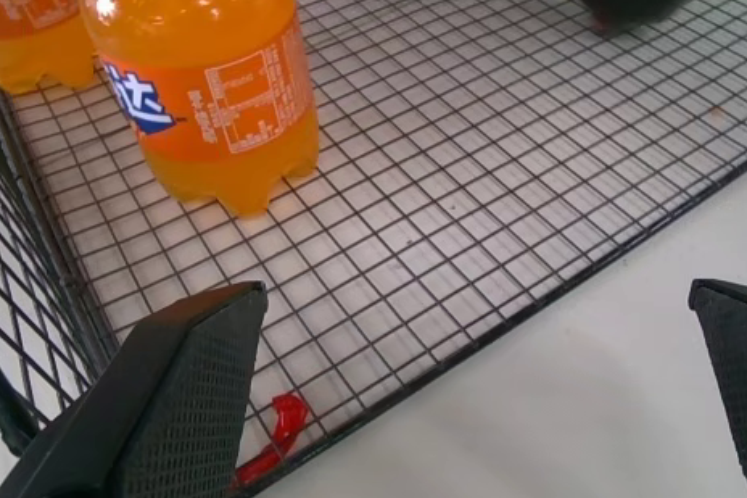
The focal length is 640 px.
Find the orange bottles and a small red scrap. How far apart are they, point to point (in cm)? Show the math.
Orange bottles: pixel (206, 36), depth ≈ 17.7 cm
Small red scrap: pixel (276, 431), depth ≈ 17.8 cm
Offset in the image plane ≈ 11.2 cm
Depth offset = 17.8 - 17.7 = 0.1 cm
Total distance = √(offset in the image plane² + depth offset²) = √(11.2² + 0.1²) = 11.2 cm
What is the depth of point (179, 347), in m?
0.07
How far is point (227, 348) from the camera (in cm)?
8.8
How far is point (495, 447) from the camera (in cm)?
17.5
